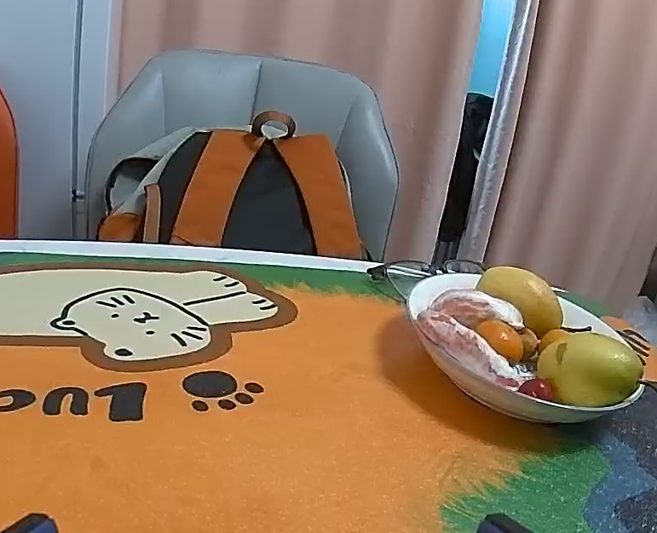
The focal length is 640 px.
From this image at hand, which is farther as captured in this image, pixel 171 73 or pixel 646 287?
pixel 646 287

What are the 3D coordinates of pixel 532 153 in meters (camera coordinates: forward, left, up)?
(1.803, -0.604, 0.347)

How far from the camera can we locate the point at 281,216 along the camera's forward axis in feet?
2.84

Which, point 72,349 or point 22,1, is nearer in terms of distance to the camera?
point 72,349

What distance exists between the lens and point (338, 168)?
90.8 centimetres

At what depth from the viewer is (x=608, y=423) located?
464 mm

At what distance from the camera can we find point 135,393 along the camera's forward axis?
0.39 m

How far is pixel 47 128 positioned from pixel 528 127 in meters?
1.30

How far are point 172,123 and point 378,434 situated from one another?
69.9 centimetres

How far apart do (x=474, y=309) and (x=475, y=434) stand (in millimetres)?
113

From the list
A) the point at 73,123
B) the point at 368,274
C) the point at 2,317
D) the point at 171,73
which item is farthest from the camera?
the point at 73,123

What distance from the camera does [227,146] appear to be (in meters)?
0.91

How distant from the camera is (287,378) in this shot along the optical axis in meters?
0.44

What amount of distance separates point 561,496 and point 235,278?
1.124ft

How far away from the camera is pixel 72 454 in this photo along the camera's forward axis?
12.98 inches

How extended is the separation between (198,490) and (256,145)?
0.67m

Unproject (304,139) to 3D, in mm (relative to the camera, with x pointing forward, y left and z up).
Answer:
(929, 33, 190)

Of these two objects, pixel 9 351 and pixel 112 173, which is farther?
pixel 112 173

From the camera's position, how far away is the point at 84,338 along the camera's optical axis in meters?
0.44

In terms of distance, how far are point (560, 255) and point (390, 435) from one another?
175.1 cm

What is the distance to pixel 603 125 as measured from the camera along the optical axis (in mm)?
1815

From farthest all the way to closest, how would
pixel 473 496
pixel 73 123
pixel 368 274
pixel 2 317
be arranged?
pixel 73 123 → pixel 368 274 → pixel 2 317 → pixel 473 496

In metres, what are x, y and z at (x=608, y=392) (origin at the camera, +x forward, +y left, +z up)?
(0.419, -0.203, -0.084)
